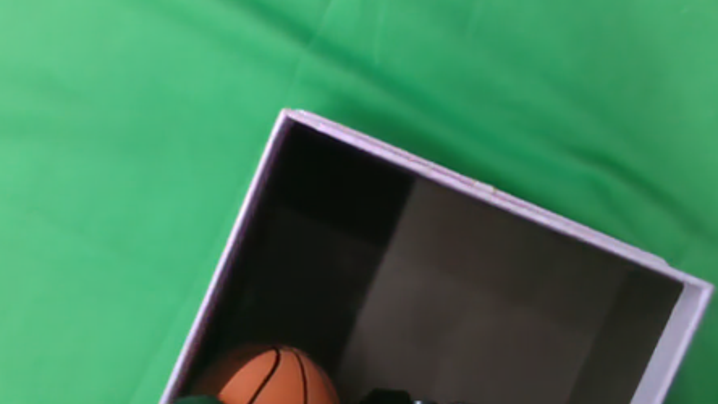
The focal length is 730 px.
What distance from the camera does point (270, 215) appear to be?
11.95 inches

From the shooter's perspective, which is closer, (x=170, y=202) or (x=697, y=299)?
(x=697, y=299)

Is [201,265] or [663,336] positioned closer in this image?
[663,336]

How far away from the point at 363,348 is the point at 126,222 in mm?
114

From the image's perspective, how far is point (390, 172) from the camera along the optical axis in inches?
12.04

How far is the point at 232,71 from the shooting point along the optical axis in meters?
0.310

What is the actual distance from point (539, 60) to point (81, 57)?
0.195 metres

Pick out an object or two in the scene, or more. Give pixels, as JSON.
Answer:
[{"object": "ball", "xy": [274, 385]}]

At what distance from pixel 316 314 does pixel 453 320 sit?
0.187 feet

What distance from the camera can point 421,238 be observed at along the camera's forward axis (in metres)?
0.306

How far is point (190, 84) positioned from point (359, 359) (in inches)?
5.40

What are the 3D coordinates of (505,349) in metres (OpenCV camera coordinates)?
(0.060, 0.061, 0.306)

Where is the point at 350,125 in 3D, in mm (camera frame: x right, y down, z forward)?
(-4, -33, 310)

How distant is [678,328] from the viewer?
241 mm

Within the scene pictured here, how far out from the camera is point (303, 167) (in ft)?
1.000

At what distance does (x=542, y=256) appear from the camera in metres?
0.307

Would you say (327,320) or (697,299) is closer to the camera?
(697,299)

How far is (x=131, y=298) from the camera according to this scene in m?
0.308
